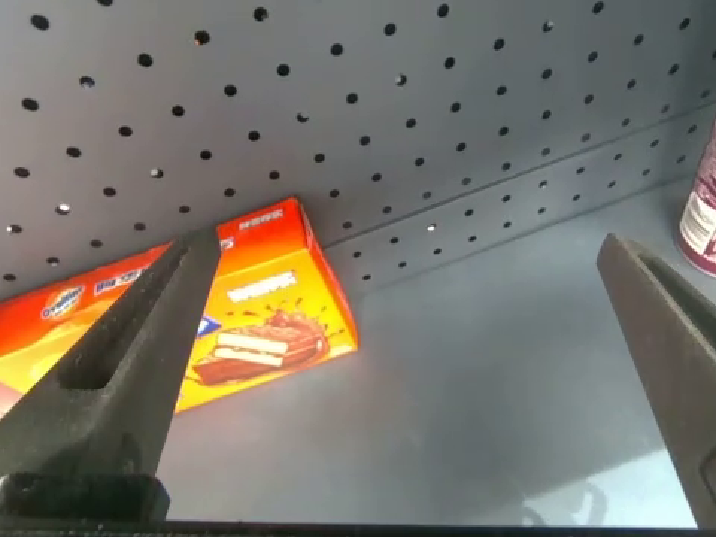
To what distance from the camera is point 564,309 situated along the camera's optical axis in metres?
0.294

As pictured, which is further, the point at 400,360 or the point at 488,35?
the point at 400,360

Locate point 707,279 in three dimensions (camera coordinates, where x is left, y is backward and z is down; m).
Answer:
(-0.210, -0.285, 0.007)

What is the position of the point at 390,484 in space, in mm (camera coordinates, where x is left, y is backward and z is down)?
(-17, -256, 114)

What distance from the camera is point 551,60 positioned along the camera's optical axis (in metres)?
0.242

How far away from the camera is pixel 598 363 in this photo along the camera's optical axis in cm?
26.8

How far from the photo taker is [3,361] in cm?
24.1

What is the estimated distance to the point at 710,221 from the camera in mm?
263

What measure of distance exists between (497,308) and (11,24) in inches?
10.69

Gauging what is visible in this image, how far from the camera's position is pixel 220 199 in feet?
0.829

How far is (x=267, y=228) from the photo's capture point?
247 millimetres

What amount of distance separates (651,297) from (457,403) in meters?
0.187

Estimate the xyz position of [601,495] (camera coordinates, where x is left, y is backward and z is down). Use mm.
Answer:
(-117, -228, 109)

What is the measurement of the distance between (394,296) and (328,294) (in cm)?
7.8

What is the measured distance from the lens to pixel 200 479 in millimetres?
282

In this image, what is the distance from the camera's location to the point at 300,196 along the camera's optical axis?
10.42 inches

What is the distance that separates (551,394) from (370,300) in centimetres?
12.7

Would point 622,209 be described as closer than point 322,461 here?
No

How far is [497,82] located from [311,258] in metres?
0.128

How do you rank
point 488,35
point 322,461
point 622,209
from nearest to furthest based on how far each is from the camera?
point 488,35
point 322,461
point 622,209

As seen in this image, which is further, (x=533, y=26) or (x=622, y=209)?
(x=622, y=209)

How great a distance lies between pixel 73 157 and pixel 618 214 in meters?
0.322

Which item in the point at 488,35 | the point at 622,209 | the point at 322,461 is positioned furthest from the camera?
the point at 622,209
